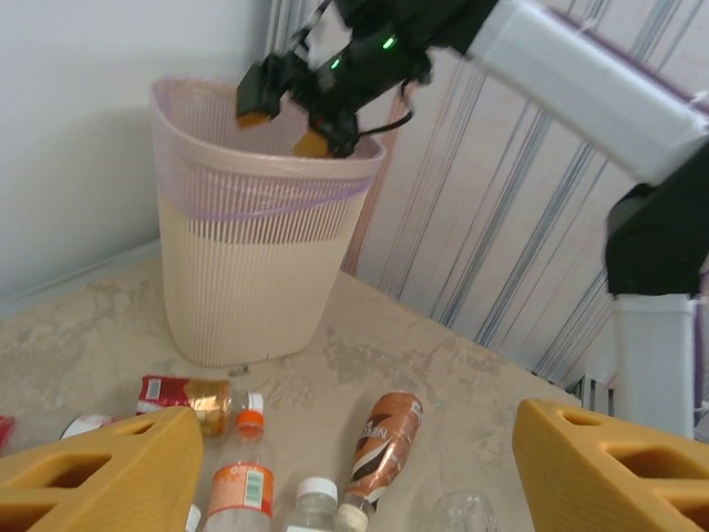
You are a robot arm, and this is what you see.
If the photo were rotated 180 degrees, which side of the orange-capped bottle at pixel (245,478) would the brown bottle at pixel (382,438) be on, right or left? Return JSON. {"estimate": "left"}
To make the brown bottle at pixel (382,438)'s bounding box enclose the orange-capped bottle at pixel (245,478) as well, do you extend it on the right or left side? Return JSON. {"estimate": "left"}
